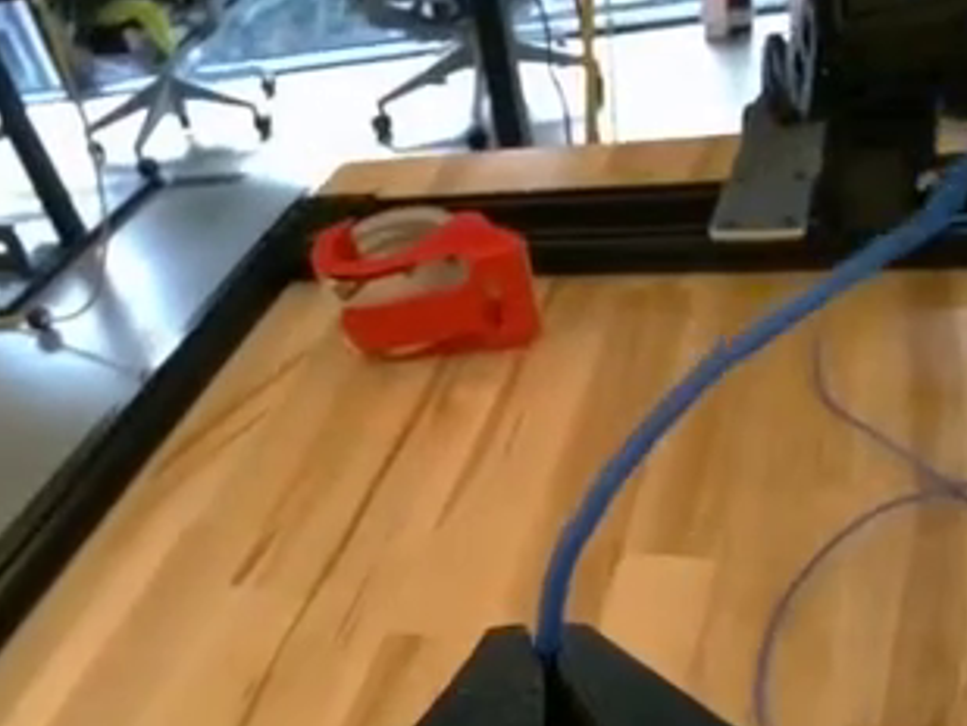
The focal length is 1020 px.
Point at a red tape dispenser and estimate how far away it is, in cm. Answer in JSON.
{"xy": [420, 267], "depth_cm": 54.4}
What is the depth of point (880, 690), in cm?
35.1
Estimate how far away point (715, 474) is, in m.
0.452
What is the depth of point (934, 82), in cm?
48.4
